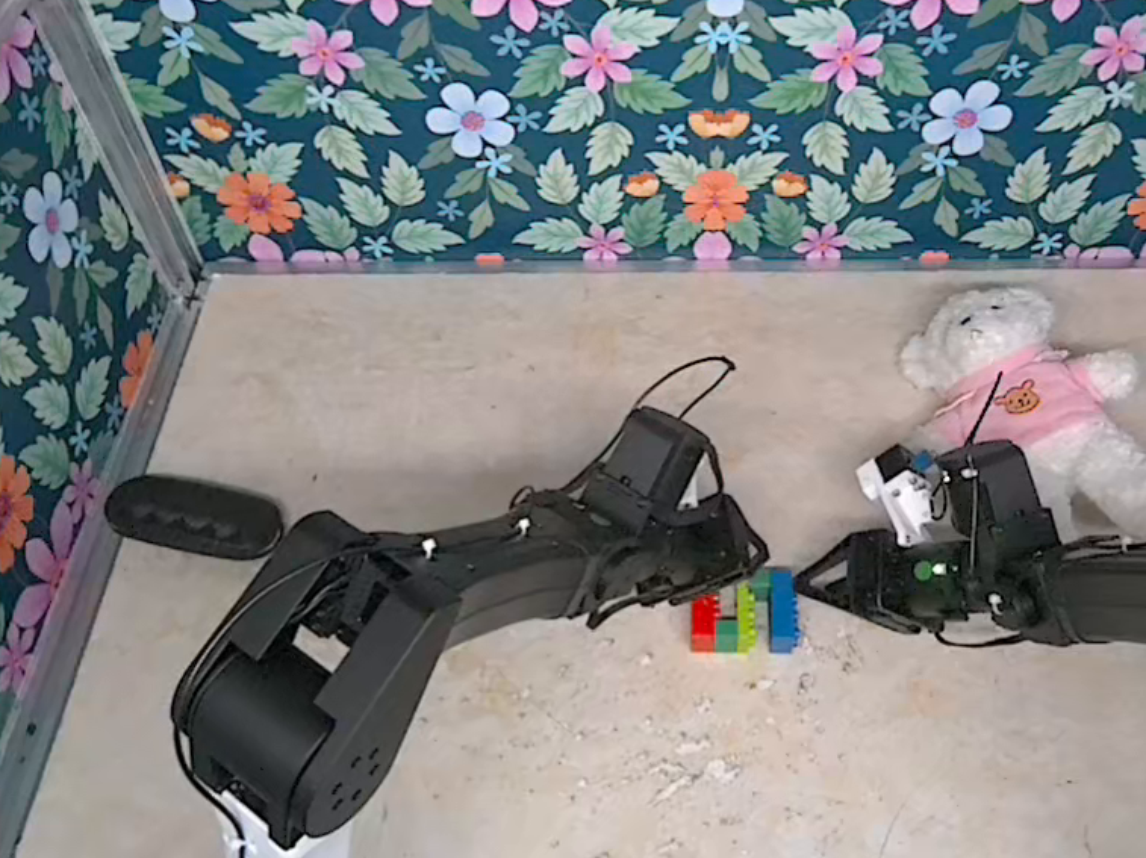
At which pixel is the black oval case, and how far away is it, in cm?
(208, 518), 98.5 cm
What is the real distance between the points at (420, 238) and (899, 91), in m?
0.536
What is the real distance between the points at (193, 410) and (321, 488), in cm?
18.1
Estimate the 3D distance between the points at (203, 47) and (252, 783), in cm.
77.4
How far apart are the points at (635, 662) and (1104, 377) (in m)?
0.491
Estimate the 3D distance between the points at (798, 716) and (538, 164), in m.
0.607
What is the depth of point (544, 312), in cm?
118.7
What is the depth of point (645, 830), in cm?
85.2
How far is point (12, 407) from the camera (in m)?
0.976
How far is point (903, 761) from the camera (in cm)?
88.8
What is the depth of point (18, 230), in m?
0.979
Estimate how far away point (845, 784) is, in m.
0.874
